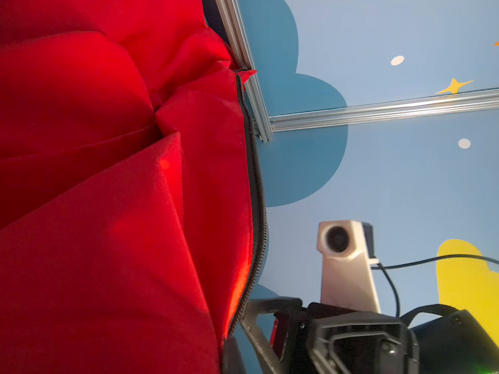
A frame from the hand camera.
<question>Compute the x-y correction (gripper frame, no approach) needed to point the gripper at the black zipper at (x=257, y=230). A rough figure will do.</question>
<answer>2 cm to the right / 2 cm up</answer>
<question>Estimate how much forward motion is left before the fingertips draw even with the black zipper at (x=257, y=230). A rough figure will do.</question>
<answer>4 cm</answer>
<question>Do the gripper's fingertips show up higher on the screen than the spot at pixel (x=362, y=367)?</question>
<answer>yes</answer>
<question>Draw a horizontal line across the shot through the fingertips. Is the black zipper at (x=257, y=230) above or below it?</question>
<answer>above</answer>
